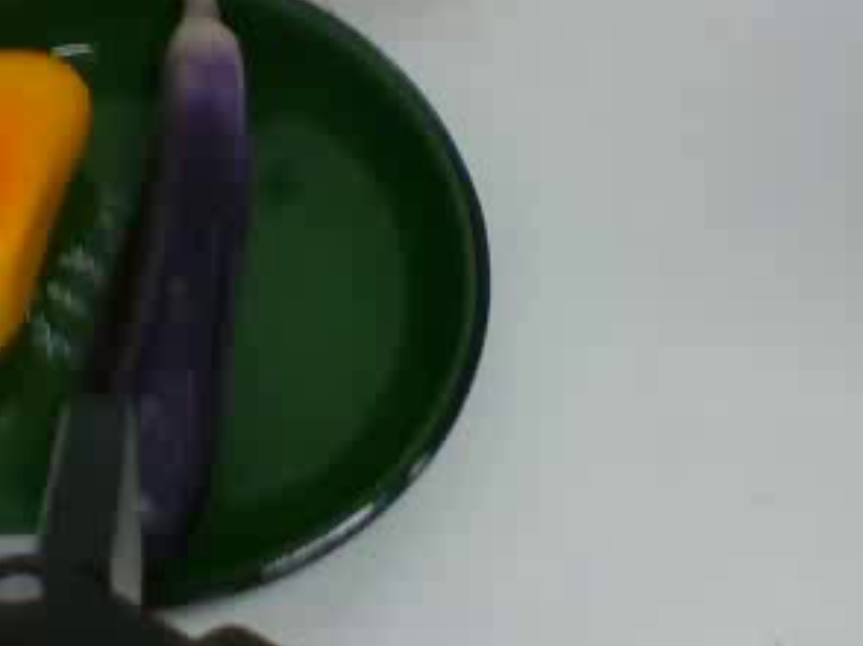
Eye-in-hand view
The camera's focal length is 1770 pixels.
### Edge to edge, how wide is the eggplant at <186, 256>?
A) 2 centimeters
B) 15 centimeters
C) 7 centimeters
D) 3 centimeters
D

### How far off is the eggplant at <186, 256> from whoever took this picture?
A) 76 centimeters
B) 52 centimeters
B

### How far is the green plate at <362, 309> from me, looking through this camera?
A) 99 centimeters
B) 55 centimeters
B

